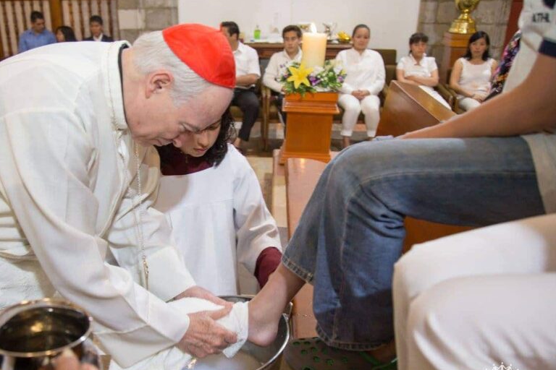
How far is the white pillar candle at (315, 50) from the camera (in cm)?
440.2
